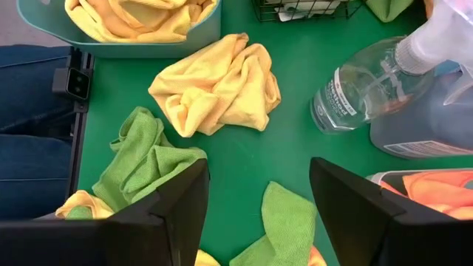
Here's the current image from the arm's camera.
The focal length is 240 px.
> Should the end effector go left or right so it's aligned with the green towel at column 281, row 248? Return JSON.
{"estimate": "right"}
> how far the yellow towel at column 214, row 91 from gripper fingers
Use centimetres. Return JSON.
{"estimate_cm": 25.5}
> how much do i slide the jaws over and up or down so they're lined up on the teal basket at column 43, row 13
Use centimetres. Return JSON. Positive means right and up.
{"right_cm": -28.4, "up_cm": 9.4}
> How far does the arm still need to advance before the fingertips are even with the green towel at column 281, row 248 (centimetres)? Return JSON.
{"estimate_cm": 15.7}
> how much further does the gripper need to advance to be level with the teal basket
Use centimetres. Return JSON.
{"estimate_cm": 28.0}
